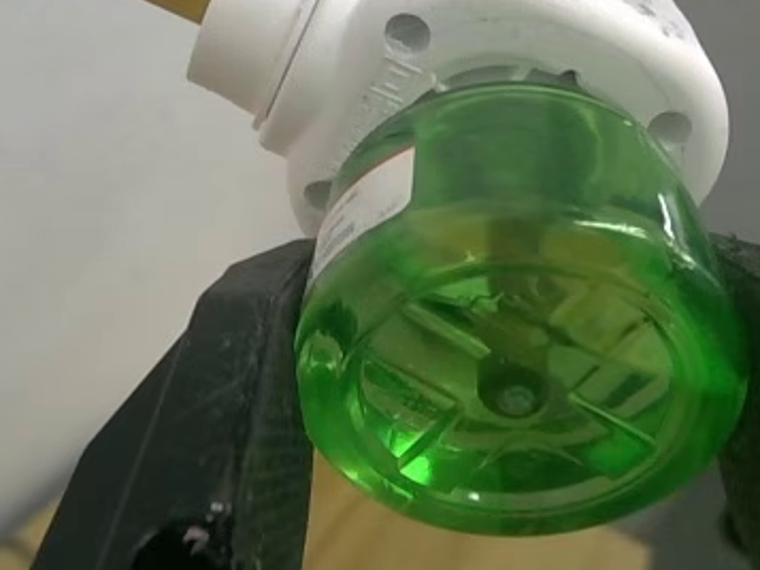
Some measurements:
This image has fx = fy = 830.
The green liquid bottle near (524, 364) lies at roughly 0.081 m from the camera.
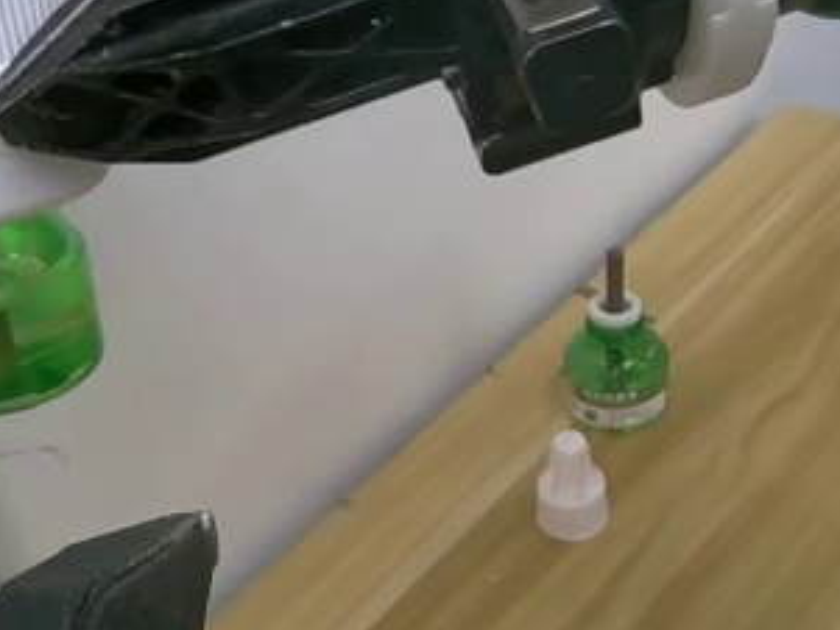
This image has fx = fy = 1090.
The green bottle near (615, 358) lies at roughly 0.472 m from the camera.
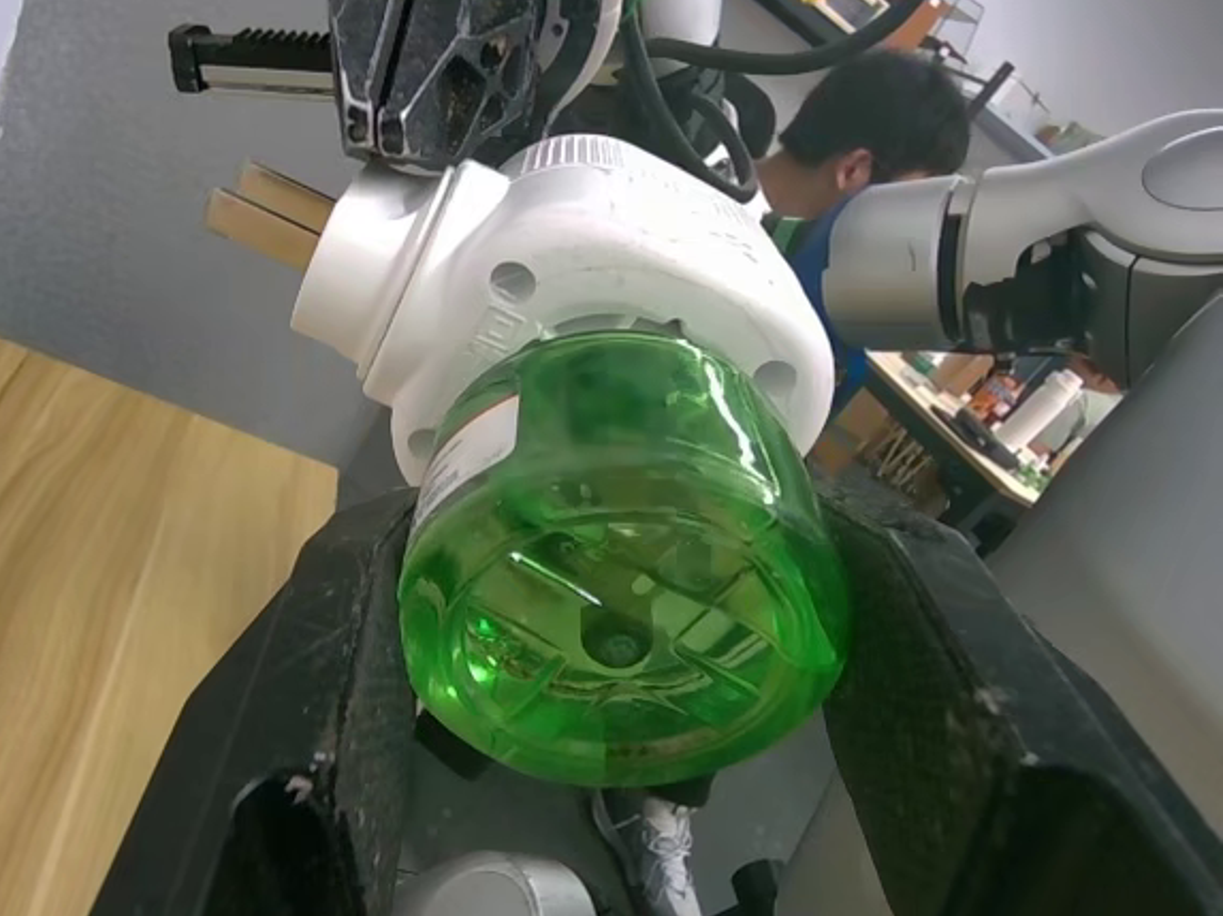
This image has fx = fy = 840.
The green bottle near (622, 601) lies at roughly 0.079 m from the camera.
